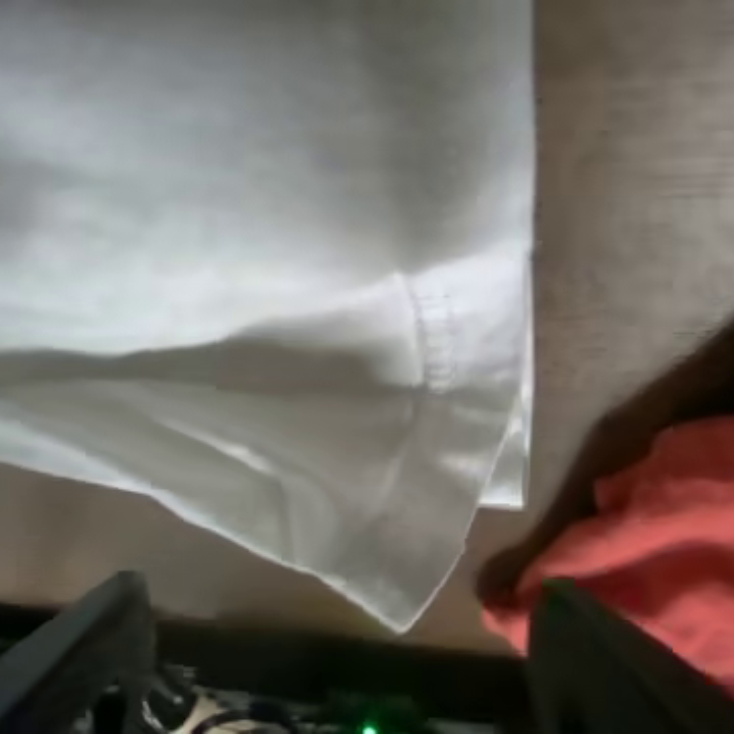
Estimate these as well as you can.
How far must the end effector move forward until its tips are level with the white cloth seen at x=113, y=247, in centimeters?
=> 5.7
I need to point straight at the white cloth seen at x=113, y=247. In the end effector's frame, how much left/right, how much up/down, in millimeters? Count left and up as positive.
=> [+46, +38]
